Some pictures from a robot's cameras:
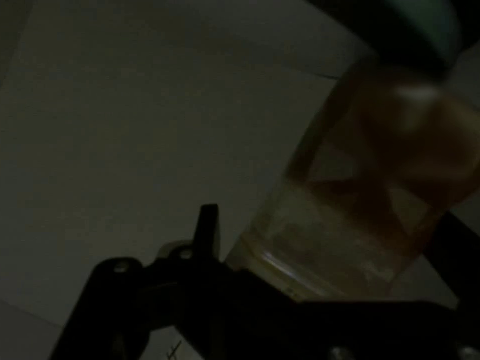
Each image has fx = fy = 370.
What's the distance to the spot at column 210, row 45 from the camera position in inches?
13.4
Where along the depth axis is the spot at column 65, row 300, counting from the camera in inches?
15.5
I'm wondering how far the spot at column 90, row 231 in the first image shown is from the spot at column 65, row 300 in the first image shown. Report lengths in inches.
3.2
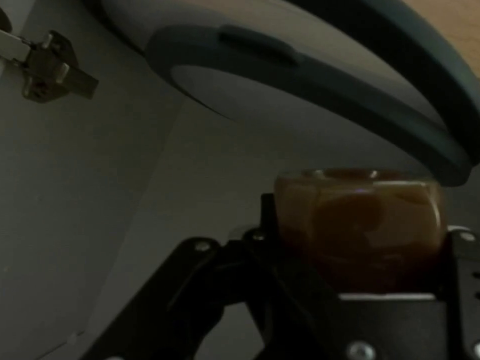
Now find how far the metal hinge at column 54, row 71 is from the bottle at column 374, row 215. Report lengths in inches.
9.2
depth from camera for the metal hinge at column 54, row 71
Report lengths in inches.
10.1
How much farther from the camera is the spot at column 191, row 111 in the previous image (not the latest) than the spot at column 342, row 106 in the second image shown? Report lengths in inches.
6.2
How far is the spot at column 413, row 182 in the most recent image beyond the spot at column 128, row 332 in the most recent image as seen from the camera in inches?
1.2
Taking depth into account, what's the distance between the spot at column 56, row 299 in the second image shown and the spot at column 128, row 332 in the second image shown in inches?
15.2
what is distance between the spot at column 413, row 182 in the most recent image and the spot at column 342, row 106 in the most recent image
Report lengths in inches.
3.5
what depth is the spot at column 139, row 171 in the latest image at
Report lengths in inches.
18.7
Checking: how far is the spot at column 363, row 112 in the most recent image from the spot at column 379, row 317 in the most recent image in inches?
5.3
